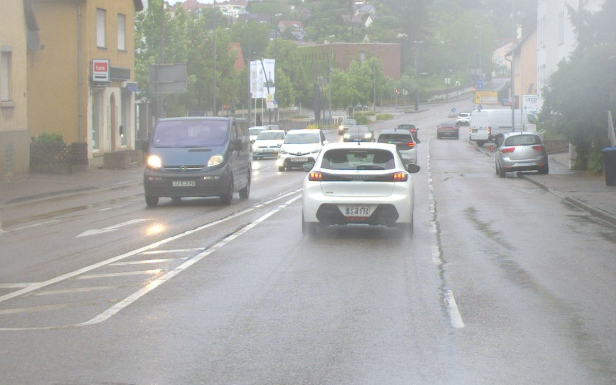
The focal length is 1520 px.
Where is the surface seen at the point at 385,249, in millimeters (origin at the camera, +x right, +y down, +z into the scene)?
(1107, 811, 21758)

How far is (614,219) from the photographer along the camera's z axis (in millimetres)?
28871

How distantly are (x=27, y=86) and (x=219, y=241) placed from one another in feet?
79.3

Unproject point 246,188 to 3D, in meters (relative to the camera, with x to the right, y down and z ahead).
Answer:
(-1.33, -0.09, 33.16)

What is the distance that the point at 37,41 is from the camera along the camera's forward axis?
151ft

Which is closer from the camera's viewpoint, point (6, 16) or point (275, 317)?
point (275, 317)

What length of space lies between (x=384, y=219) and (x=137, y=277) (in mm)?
5680

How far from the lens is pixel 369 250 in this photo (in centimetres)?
2154

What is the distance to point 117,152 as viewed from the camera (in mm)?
57975

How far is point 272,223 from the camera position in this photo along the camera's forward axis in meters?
27.2

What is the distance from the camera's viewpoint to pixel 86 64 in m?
54.9

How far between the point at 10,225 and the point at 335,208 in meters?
6.65

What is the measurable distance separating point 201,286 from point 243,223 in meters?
11.4

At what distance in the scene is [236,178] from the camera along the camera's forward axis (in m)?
32.9

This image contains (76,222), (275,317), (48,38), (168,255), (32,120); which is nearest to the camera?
(275,317)

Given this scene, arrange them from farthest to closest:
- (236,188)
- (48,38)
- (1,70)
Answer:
(48,38)
(1,70)
(236,188)

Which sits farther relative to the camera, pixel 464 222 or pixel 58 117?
pixel 58 117

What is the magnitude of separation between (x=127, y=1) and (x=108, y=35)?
3551 millimetres

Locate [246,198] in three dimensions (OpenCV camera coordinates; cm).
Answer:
(-134, 14, 3308)

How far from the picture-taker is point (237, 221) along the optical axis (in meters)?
27.4

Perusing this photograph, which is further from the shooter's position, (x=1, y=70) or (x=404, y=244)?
(x=1, y=70)

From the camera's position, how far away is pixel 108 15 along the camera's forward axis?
183 ft

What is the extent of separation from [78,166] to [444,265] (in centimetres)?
3566
